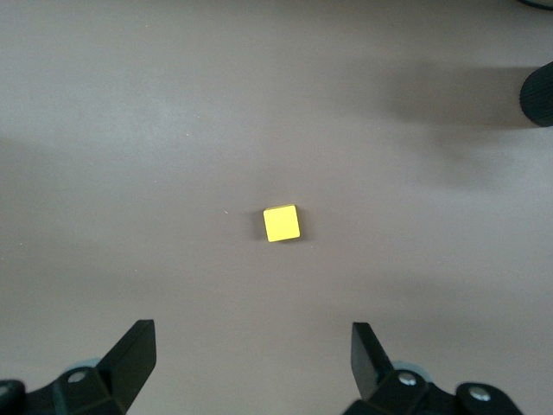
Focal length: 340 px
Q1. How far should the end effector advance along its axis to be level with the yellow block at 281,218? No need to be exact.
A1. About 35 cm

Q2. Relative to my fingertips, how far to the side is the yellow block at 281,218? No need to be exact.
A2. Right by 2 cm

